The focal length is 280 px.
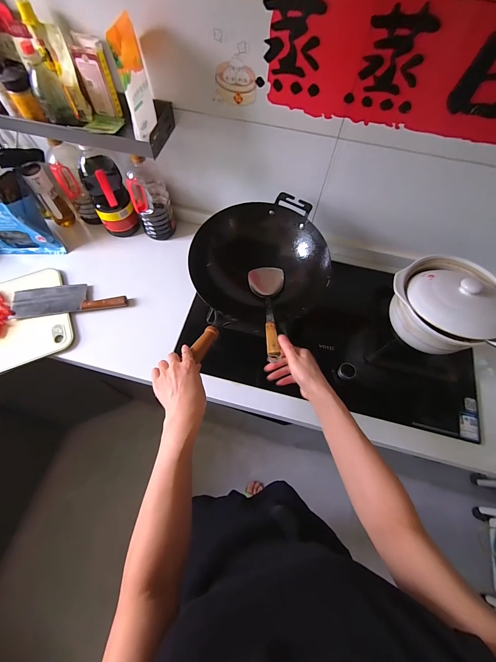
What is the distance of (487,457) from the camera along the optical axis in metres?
0.79

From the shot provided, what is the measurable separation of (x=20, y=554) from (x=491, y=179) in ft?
6.86

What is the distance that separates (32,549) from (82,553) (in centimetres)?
24.6

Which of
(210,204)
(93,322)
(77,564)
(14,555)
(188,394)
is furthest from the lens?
(77,564)

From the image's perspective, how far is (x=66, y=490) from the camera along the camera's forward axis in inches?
52.61

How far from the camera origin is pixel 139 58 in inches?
21.68

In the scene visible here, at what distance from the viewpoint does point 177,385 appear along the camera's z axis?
0.45 metres

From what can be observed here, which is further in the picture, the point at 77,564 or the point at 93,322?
the point at 77,564

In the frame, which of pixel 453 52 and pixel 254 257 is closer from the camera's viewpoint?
pixel 453 52

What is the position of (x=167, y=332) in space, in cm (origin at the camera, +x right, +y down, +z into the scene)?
(-21.8, 0.6, 76.6)

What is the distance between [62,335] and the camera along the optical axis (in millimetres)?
748

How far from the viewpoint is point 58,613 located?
4.138 feet

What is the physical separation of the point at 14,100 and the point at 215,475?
4.929 ft

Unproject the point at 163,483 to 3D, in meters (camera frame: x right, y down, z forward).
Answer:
(-0.117, 0.210, 0.386)

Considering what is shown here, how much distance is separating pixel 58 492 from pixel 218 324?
1327mm

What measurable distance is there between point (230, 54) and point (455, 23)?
373 mm

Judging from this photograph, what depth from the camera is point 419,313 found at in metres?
0.59

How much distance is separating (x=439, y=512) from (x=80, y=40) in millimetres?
2028

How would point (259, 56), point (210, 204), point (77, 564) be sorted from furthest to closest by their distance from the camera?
point (77, 564) > point (210, 204) > point (259, 56)

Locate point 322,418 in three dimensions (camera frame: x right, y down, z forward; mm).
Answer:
(127, 150, 480)

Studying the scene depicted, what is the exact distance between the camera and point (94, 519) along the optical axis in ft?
4.67

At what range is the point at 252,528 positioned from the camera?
0.54 metres
